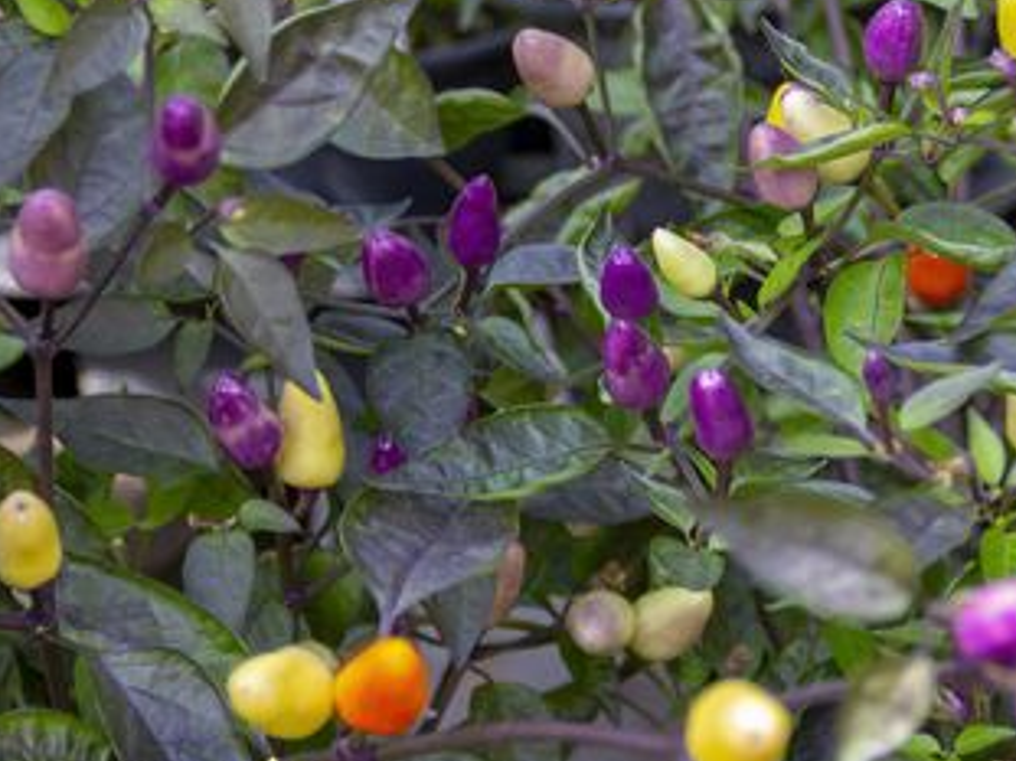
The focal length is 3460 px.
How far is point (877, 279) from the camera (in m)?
0.610
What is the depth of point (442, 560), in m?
0.562
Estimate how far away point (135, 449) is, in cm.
60.6
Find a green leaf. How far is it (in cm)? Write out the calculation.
Location: (508, 455)
Opposite edges: (374, 485), (609, 436)
Span in pixels = √((609 − 374)² + (485 − 436)²) = 240 px
Actual span ≈ 4.0 cm
Depth = focal length × actual span / span in pixels = 3460 × 4.0 / 240 = 57.7 cm
